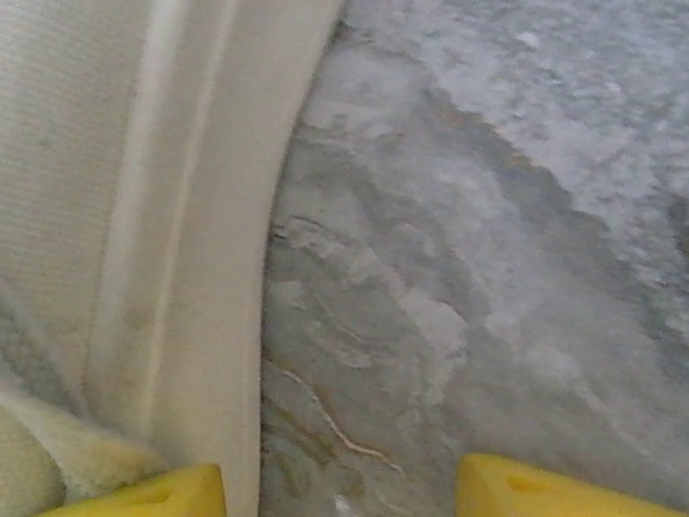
I'd like the distance from the camera to the spot at pixel (511, 516). (in mm) Just the number.
71
Can you tell how far the spot at pixel (651, 180) is from the camera? (in mm) Just the number.
87
What's the distance to the spot at pixel (89, 62) from the camera position? (in mm) Just the number.
94
So how far away from us is the spot at pixel (198, 23) in this picture? (in mm) Just the number.
101
Less than 220 mm between the lens and the spot at pixel (294, 41)?
yes
Give me the range from the camera to the spot at pixel (460, 427). (in mm) Just the number.
99
